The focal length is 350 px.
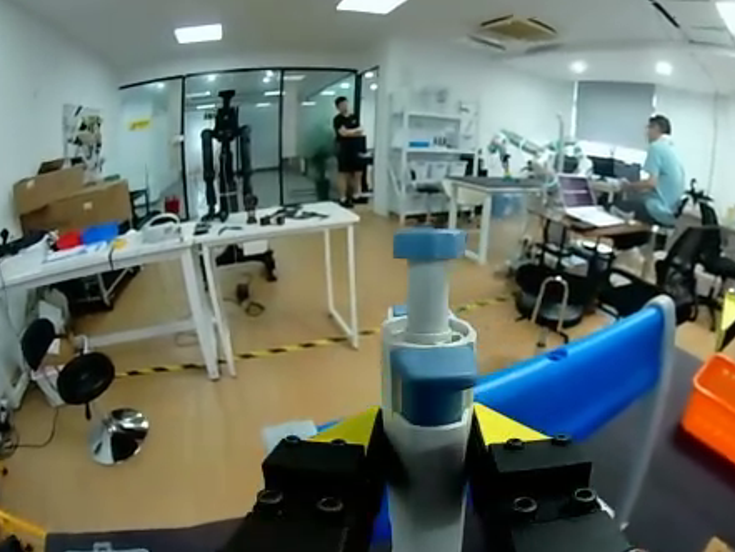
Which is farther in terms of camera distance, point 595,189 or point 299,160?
point 299,160

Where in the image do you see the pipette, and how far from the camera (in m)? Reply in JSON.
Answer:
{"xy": [429, 501], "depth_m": 0.092}

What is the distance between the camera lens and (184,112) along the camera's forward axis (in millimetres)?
4515

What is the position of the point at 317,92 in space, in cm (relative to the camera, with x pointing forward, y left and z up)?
(519.5, 90.7, 296.3)

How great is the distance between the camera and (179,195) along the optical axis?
494.4 cm

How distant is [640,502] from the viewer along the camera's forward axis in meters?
0.27

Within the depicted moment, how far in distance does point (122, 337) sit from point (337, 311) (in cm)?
145.1

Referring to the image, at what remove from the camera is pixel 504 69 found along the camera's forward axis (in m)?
4.54

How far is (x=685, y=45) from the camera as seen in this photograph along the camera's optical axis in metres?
1.81

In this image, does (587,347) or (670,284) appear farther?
(670,284)

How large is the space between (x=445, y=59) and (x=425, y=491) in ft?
17.26

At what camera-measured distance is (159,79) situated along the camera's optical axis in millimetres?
4127

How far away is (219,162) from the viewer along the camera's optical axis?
264.2 centimetres

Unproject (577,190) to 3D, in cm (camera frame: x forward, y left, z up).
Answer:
(193.8, -133.2, 55.7)

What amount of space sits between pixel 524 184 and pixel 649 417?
3.35 metres

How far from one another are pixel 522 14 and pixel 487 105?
204.3 centimetres

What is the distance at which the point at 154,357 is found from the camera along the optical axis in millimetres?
1854

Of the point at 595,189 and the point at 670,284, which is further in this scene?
the point at 595,189
